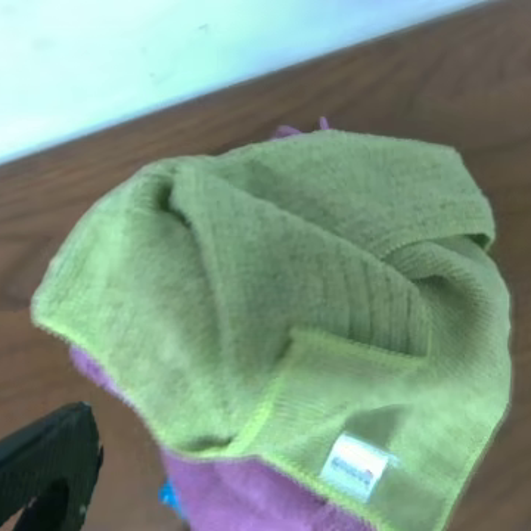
What is the forward (approach-axis) distance from the jaw tips to the white tag in millimetres? Leave out the unit.
57

Estimate the straight-line distance from the gripper tips to the cloth at (275, 288). [millimetres] Leave out the unit.
68

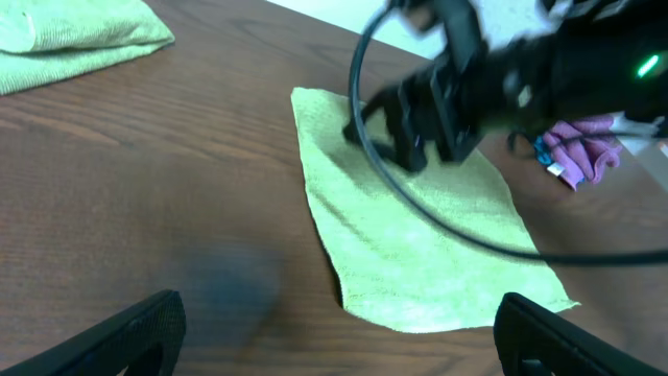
What is the forward (approach-axis) distance from the jaw tips to the cloth at (425, 285) in millimetres? Leave out the unit.
175

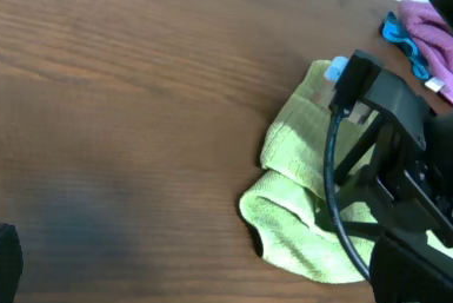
What is the forward (approach-axis) distance from the jaw tips to the cloth at (281, 204) in millimetres? Leave out the unit.
174

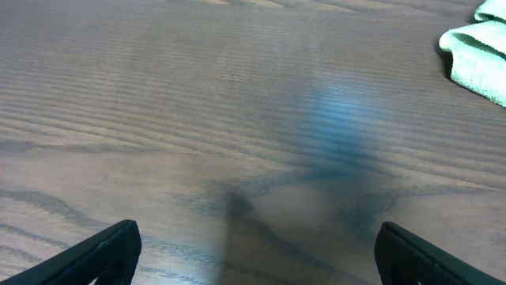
What is the forward (approach-axis) distance from the jaw tips to the cloth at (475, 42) in millimetres? Leave out the unit.
168

